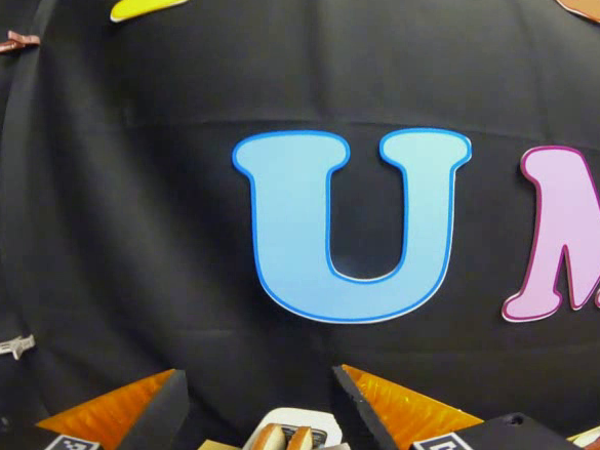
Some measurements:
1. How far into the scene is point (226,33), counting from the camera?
43 centimeters.
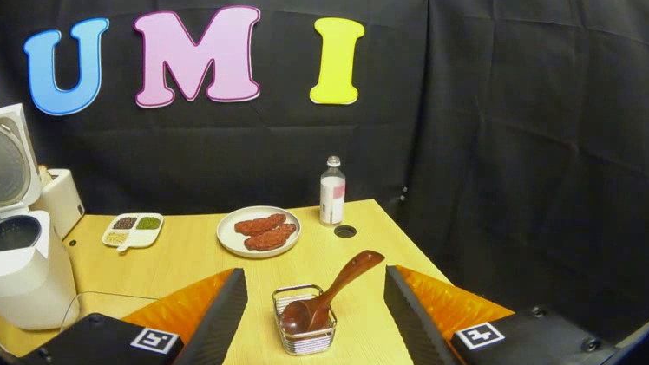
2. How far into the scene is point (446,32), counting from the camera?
77 centimeters.
